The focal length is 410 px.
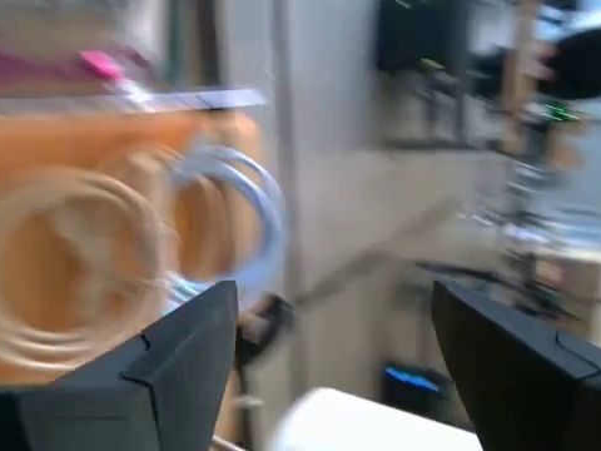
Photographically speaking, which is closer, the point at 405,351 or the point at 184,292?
the point at 184,292

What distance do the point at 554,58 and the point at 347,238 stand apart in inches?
66.27

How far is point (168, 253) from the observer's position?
0.33m

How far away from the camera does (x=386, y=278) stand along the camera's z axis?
3.39m

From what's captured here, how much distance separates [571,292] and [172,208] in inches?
158.71

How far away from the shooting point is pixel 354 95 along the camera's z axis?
2.56 meters

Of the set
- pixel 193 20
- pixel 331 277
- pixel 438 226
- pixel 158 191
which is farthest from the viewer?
pixel 438 226

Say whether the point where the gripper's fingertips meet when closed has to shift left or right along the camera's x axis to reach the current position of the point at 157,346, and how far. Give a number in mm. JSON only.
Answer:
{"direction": "left", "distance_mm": 36}

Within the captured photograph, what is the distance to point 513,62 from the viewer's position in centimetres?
241.5

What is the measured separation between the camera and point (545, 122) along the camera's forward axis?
9.354ft

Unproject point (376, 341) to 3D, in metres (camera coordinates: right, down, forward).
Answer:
(0.632, 0.965, 3.376)

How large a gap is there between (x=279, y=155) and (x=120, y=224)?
168.5 centimetres

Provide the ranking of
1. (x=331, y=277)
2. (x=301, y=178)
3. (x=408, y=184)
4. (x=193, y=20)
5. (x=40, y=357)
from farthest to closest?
1. (x=408, y=184)
2. (x=331, y=277)
3. (x=301, y=178)
4. (x=193, y=20)
5. (x=40, y=357)

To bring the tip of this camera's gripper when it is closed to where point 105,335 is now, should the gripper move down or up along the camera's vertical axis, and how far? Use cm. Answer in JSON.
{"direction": "down", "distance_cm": 6.5}

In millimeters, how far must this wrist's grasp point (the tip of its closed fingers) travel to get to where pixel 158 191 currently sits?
271

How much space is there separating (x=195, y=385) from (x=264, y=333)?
418mm

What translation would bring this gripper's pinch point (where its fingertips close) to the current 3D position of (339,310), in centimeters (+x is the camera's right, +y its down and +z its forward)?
(25.7, 55.5, 264.9)

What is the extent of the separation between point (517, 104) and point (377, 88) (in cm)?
90.5

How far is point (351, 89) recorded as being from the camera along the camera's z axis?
8.222 feet

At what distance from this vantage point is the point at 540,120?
2.85 meters

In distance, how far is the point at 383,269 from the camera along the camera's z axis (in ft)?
10.88

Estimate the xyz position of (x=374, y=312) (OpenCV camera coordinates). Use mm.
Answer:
(602, 703, 3275)

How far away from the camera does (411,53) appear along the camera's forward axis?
2.50 meters

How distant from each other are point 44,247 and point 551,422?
33.1 cm

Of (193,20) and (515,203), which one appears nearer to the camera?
(193,20)

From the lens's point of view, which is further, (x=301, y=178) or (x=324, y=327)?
(x=324, y=327)

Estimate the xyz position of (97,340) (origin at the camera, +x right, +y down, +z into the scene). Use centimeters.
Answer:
(-15.2, 8.6, 30.2)
